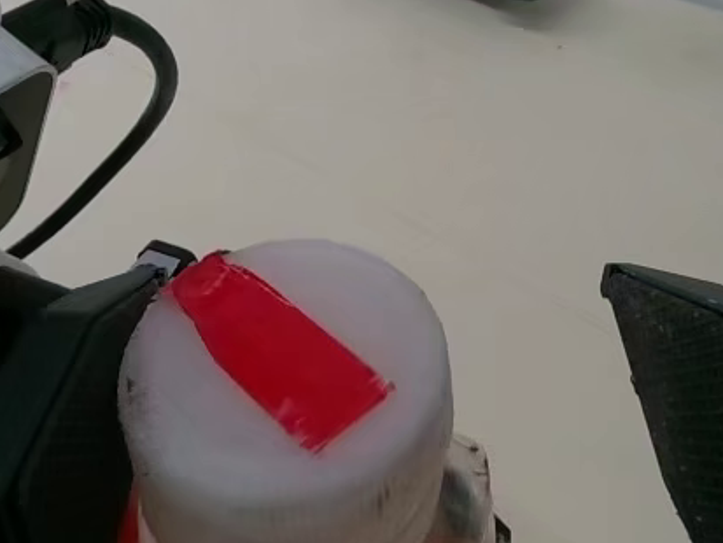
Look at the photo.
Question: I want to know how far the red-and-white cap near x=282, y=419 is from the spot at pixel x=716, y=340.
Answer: about 4.8 cm

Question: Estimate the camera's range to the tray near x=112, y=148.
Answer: The camera can't see the tray from here.

